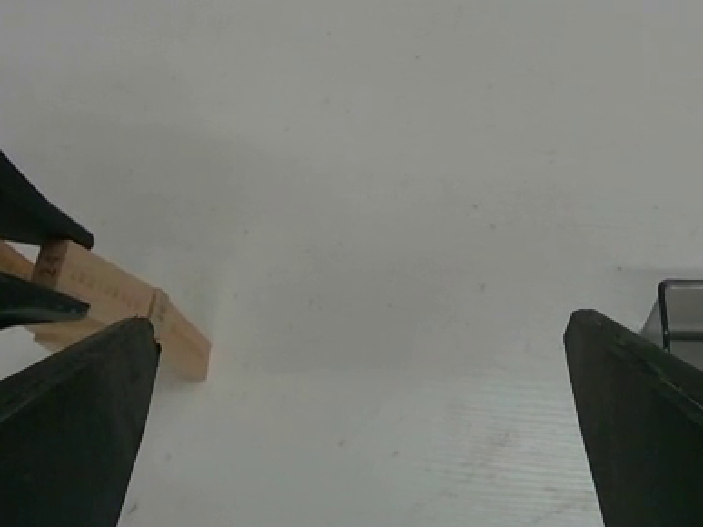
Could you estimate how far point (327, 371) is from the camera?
44.6 cm.
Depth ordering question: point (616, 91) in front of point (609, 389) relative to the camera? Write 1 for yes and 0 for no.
0
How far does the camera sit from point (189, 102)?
55.5 cm.
